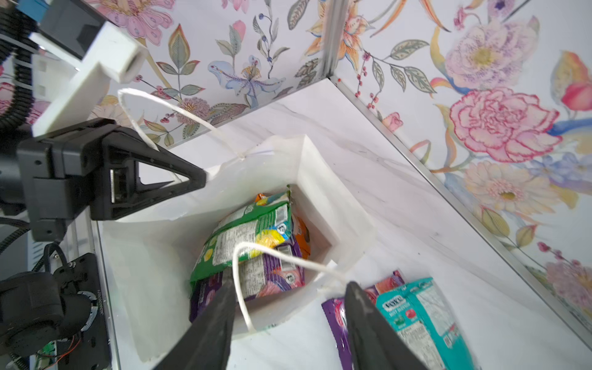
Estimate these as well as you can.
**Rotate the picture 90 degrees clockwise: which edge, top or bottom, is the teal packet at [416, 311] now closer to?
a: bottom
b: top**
a

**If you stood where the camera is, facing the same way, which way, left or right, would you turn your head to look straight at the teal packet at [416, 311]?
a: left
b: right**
b

